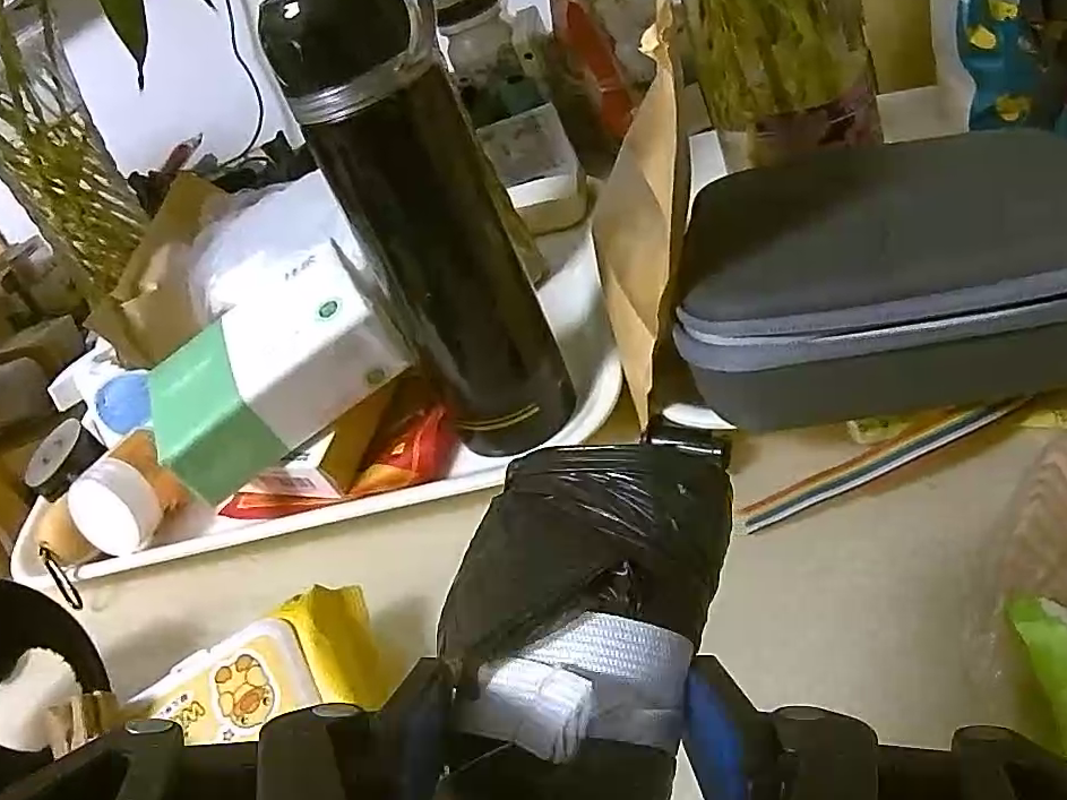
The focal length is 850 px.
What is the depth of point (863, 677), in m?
0.285
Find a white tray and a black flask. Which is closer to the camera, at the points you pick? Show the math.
White tray: pixel (570, 299), depth ≈ 49.5 cm
Black flask: pixel (351, 39), depth ≈ 28.1 cm
Compare the depths: 28.1 < 49.5
Closer to the camera: black flask
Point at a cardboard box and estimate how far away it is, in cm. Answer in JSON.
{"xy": [287, 360], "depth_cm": 39.2}
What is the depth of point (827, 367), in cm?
31.0
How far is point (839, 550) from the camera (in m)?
0.327
